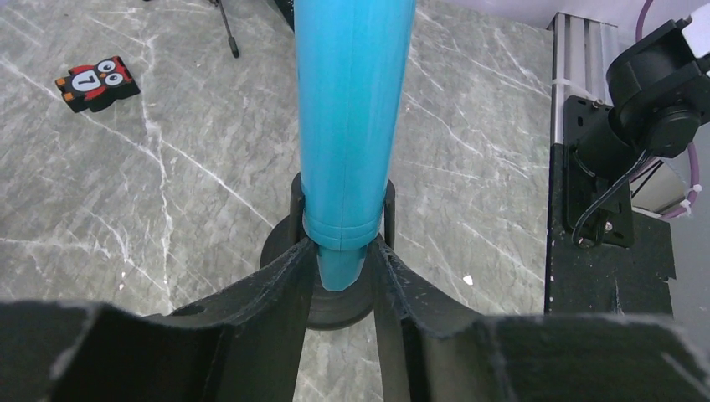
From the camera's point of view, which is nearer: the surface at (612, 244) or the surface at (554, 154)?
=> surface at (612, 244)
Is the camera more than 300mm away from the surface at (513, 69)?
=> Yes
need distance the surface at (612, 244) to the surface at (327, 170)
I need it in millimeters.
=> 364
